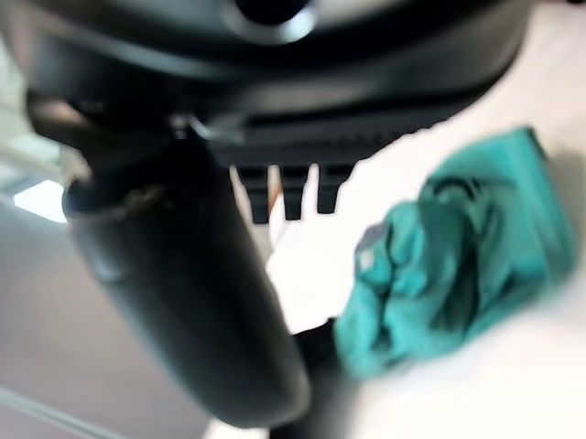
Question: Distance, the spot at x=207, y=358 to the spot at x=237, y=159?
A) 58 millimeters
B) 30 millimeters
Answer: A) 58 millimeters

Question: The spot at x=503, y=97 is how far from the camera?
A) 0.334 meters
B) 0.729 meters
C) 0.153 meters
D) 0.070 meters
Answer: A) 0.334 meters

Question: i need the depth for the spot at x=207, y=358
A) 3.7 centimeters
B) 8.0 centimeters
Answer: B) 8.0 centimeters

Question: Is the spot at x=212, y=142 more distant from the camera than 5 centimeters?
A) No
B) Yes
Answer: B) Yes

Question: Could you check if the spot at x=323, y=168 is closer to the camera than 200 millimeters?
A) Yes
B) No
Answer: A) Yes

